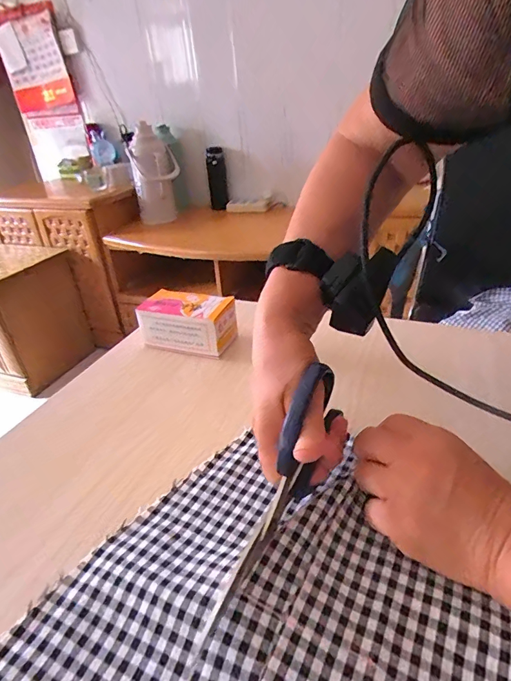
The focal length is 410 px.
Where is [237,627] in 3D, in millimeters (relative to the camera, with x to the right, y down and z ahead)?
(-10, 160, 226)

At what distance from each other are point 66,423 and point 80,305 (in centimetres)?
142.7

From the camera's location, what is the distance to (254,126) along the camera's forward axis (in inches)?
69.94

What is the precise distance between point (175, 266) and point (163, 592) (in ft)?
4.84

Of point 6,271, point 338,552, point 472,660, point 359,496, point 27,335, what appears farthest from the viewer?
point 27,335

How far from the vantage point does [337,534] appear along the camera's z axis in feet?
0.90

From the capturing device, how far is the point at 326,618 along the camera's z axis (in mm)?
233

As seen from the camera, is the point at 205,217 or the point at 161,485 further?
the point at 205,217

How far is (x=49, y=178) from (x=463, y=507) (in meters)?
2.29

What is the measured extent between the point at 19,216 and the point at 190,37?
1093 mm

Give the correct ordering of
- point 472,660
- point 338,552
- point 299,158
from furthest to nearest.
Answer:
point 299,158
point 338,552
point 472,660

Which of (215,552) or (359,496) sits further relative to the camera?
(359,496)

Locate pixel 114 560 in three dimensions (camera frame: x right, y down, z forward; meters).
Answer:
(-0.094, 0.147, 0.270)

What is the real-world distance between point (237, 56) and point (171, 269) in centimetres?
90.9

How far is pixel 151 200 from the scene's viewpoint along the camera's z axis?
163.0 cm

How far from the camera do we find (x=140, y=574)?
25.7 cm

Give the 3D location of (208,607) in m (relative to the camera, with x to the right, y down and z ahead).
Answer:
(-0.027, 0.152, 0.231)

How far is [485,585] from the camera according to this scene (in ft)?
0.76

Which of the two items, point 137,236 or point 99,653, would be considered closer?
point 99,653

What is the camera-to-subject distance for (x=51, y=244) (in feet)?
5.41

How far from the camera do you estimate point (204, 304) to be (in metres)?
0.48

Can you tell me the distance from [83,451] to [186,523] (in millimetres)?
134

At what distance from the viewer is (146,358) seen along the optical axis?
1.629ft
